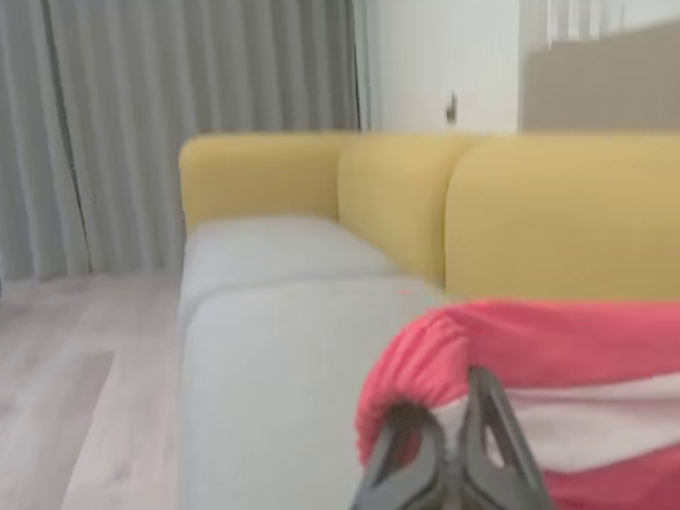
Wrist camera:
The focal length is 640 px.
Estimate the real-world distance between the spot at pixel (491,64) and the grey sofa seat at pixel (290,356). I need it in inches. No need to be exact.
About 50 inches.
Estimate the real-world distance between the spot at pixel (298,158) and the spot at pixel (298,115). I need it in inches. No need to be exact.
About 36 inches.
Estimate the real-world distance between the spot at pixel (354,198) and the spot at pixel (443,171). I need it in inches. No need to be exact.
About 33 inches.
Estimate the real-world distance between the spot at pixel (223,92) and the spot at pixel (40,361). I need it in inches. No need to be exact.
About 70 inches.
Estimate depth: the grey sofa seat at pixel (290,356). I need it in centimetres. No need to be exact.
About 98 centimetres.
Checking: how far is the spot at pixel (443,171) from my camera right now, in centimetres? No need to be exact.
About 154 centimetres.
